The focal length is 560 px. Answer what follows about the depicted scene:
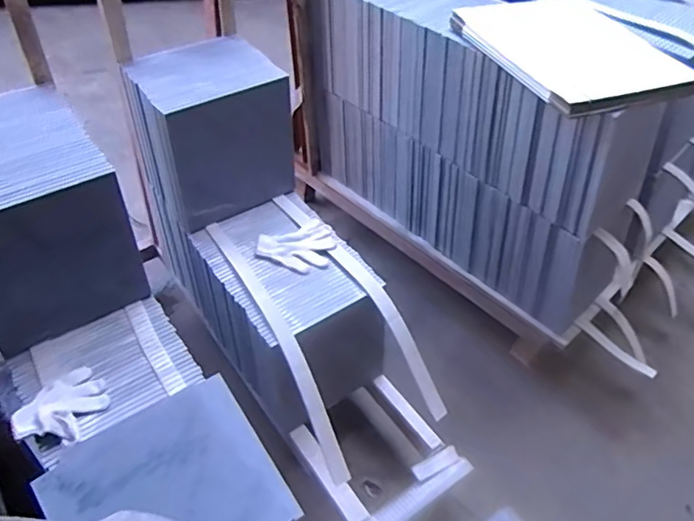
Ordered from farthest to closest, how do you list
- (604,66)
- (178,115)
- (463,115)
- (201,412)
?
1. (463,115)
2. (604,66)
3. (178,115)
4. (201,412)

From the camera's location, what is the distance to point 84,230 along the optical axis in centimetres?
101.9

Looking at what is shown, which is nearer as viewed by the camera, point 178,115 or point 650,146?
point 178,115

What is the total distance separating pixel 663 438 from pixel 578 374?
267 millimetres

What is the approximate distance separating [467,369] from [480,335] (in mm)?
114

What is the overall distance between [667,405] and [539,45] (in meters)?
1.052

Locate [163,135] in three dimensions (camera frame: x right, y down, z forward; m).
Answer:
(-0.408, -0.277, 1.218)

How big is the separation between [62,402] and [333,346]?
629 millimetres

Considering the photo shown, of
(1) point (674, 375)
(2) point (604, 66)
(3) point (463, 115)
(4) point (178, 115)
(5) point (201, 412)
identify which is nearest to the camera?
(5) point (201, 412)

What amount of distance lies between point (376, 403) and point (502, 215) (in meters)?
0.585

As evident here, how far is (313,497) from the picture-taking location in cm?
139.8

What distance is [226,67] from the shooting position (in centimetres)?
132.5

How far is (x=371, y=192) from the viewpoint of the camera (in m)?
1.851

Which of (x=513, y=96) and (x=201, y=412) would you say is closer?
(x=201, y=412)

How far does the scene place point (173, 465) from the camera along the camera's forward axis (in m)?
0.920

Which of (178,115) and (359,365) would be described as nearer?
(178,115)

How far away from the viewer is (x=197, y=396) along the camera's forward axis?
1.041m

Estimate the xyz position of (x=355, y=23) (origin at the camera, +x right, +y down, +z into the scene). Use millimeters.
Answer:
(22, -654, 1553)

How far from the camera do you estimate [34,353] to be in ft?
3.555

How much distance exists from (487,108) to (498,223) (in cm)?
30.7

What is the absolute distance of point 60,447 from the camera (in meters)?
0.944

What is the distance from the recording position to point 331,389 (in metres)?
1.412

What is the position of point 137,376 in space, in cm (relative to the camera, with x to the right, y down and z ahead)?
(-40.9, 22.6, 106.4)
